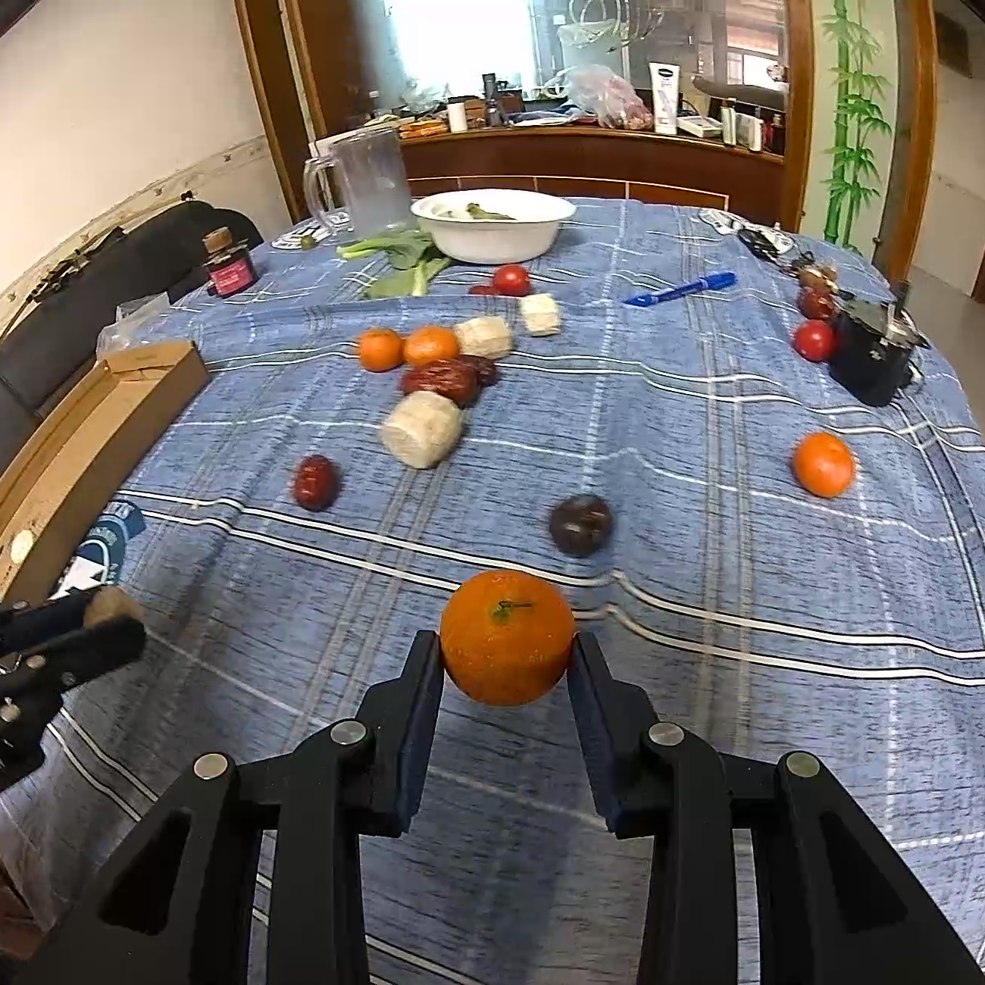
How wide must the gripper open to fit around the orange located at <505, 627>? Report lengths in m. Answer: 0.033 meters.
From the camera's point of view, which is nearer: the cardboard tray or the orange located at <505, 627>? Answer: The orange.
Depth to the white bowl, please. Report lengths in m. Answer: 0.352 meters.
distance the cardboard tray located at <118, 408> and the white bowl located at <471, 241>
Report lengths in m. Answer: 0.381 meters.
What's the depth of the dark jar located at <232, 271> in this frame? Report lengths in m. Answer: 0.444 meters.
